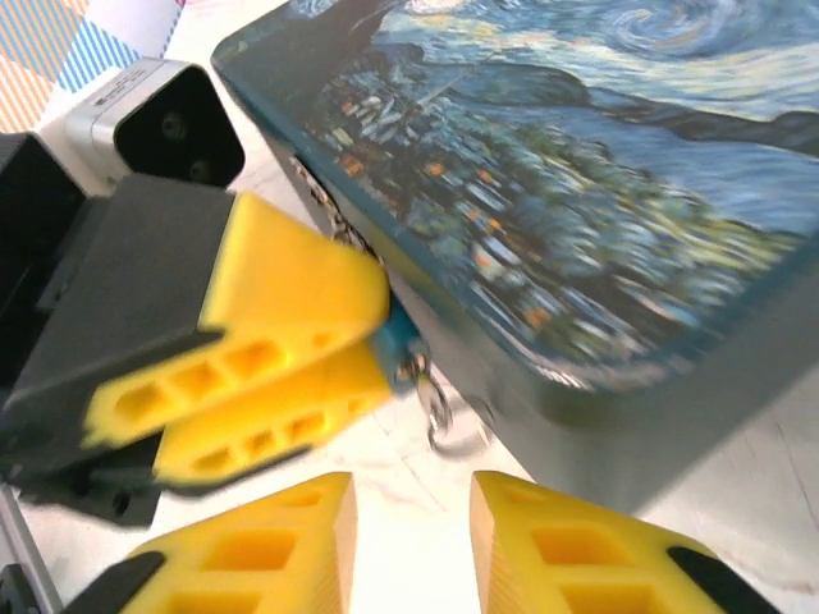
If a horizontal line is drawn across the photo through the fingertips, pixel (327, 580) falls below it.
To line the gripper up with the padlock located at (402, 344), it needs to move 0.002 metres to the left.
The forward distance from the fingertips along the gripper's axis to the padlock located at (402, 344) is 0.025 metres.
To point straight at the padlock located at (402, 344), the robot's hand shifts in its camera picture up.
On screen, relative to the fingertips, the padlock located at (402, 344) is higher.
